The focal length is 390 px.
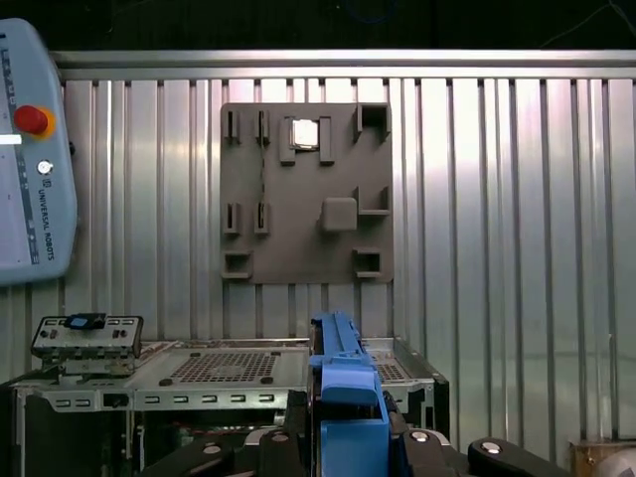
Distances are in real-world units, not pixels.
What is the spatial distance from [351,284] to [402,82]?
25.7cm

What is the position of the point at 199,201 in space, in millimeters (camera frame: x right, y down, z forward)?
(-143, -50, 474)

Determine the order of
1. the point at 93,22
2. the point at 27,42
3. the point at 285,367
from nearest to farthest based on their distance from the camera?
the point at 285,367 < the point at 27,42 < the point at 93,22

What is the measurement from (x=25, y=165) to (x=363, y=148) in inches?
15.12

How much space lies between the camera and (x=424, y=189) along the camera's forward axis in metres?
0.482

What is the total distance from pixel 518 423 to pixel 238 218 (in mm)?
422

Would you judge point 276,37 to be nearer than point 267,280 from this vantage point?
No

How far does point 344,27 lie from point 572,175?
41.91 inches

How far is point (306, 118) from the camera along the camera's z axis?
467mm

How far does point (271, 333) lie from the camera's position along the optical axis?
472mm

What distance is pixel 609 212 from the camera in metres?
0.487

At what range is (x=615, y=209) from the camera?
0.487 metres

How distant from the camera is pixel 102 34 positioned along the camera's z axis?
1292mm

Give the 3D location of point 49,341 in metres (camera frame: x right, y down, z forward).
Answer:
(-0.234, 0.086, 0.338)

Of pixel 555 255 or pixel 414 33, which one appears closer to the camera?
pixel 555 255

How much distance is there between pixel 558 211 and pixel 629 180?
100 mm

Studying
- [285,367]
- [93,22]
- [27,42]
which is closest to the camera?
[285,367]

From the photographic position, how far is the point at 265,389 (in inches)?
11.92

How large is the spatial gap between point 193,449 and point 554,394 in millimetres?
515

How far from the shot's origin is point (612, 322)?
0.482 metres

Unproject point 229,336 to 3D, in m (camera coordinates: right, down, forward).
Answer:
(-0.107, 0.112, 0.471)

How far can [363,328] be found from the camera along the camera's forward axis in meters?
0.475

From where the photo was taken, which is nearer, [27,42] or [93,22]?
[27,42]
